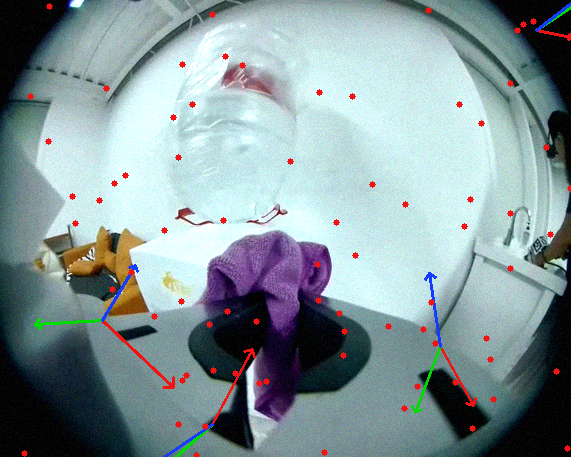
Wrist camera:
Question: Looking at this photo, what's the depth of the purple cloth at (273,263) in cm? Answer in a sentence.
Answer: The picture puts the purple cloth at (273,263) at a depth of 9 centimetres.

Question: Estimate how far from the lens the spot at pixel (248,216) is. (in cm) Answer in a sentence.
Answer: The distance between the lens and the spot at pixel (248,216) is 24 centimetres.

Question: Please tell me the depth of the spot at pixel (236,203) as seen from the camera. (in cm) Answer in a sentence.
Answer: The camera is separated from the spot at pixel (236,203) by 22 centimetres.

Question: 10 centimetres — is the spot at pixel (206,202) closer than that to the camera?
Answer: No

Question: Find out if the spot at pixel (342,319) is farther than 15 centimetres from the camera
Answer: No

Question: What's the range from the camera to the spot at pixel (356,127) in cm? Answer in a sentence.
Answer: From the viewpoint of this photo, the spot at pixel (356,127) is 39 centimetres away.

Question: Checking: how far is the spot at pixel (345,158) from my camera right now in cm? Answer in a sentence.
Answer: Along the camera's viewing axis, the spot at pixel (345,158) is 42 centimetres out.

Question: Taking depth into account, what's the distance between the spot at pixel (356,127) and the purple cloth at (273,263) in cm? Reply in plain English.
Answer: Straight-line distance, the spot at pixel (356,127) to the purple cloth at (273,263): 55 centimetres.

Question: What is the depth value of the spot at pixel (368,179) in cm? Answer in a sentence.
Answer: Relative to the camera, the spot at pixel (368,179) sits at a depth of 41 centimetres.

